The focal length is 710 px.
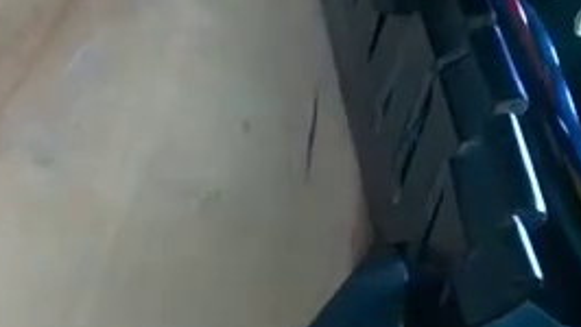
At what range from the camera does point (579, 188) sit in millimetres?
100

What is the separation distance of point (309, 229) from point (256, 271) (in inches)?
0.44

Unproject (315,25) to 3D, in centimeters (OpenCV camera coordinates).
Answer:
(0.5, -2.7, 13.7)

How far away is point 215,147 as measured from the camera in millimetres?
114

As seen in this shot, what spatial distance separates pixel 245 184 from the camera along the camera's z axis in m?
0.110

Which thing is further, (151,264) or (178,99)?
(178,99)

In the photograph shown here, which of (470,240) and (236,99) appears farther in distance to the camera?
(236,99)

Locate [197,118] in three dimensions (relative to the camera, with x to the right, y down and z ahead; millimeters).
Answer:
(-15, -7, 117)

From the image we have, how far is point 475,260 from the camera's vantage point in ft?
0.271

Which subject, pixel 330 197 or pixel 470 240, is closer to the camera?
pixel 470 240

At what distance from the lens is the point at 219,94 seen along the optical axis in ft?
0.398

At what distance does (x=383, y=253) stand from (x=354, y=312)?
23 mm

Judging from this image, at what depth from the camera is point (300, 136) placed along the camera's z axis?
0.118 metres

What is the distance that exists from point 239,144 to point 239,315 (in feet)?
0.101

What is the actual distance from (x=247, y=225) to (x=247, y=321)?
0.016 meters

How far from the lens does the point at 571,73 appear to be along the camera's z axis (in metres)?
0.111

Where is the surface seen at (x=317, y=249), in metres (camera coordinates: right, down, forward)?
(0.004, 0.013, 0.105)

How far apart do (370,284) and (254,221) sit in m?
0.025

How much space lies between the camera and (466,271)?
8.3cm

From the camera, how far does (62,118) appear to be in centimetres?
11.3
